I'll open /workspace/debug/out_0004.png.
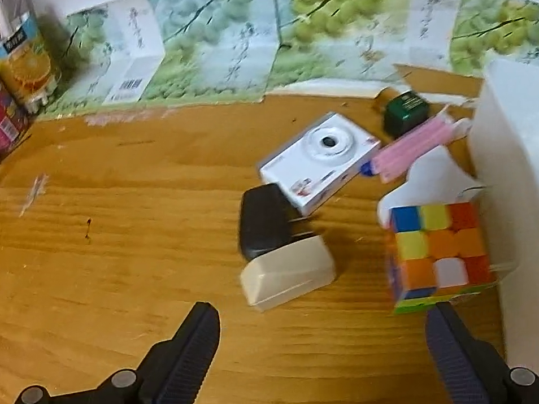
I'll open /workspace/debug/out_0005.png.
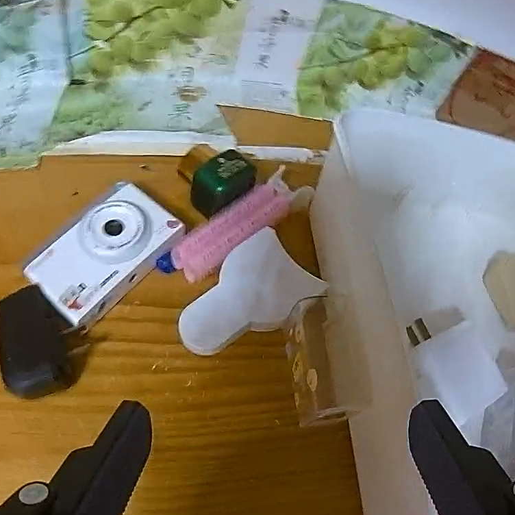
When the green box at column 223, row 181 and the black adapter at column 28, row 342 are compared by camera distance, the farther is the green box.
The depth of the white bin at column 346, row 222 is 218 millimeters.
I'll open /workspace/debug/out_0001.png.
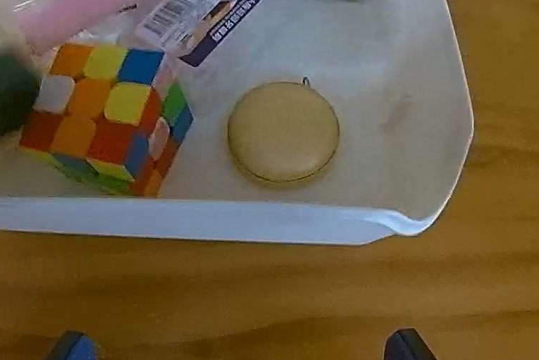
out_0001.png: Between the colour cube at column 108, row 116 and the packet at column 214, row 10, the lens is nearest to the colour cube.
